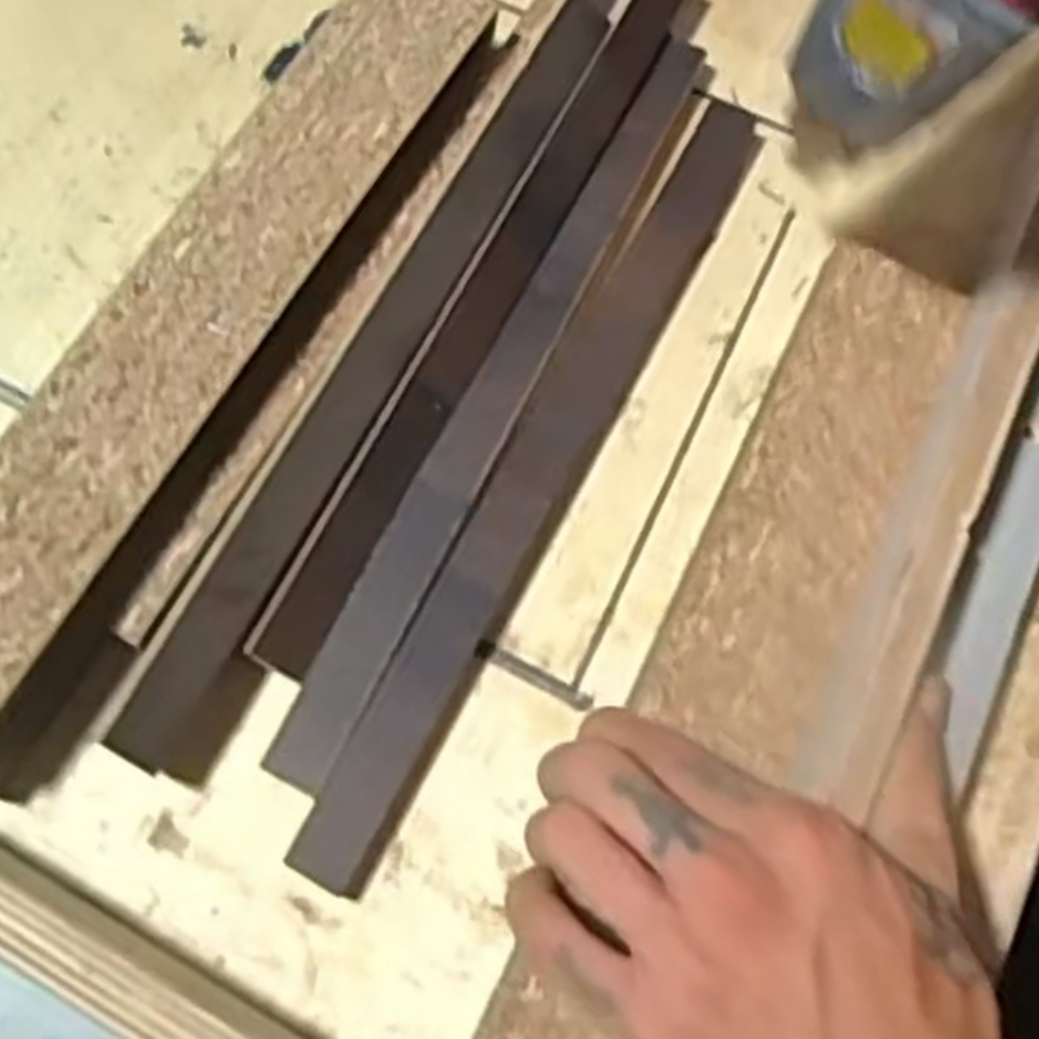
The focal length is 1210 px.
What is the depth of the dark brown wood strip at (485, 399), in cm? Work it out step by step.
Edges: (682, 43), (288, 784)
Actual size ≈ 29.3 cm
Size in the image = √((682 - 288)² + (784 - 43)²) = 839 px
Depth = focal length × actual size / size in the image = 1210 × 29.3 / 839 = 42.3 cm
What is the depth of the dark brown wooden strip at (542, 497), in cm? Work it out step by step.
Edges: (734, 108), (319, 880)
Actual size ≈ 30.1 cm
Size in the image = √((734 - 319)² + (880 - 108)²) = 876 px
Depth = focal length × actual size / size in the image = 1210 × 30.1 / 876 = 41.6 cm
